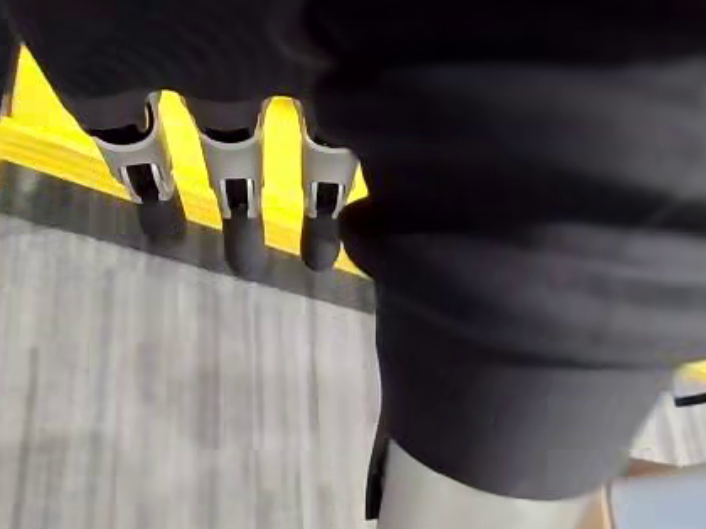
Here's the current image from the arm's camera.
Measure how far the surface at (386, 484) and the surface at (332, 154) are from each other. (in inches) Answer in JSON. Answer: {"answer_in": 3.2}
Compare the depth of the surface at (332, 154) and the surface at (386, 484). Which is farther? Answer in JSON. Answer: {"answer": "surface at (332, 154)"}
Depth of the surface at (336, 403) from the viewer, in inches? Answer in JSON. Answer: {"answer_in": 29.9}
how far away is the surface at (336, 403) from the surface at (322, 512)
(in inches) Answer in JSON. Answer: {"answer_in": 6.3}
